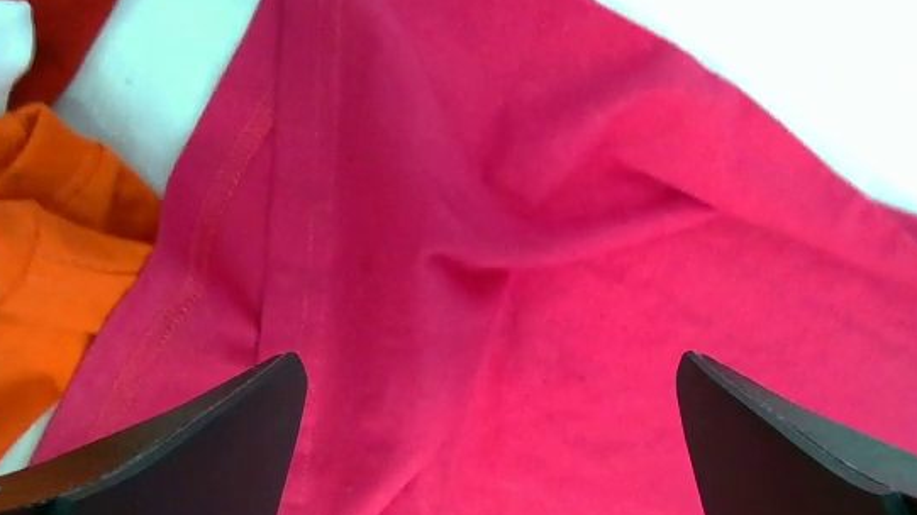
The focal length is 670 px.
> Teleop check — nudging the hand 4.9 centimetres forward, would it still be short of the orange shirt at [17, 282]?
No
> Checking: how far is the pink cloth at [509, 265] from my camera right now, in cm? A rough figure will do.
Roughly 23 centimetres
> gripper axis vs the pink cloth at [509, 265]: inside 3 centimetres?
No
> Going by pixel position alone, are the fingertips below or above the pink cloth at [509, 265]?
Below
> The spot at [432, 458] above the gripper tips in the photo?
No
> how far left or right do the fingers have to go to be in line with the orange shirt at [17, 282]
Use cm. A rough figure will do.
Left: 13 centimetres
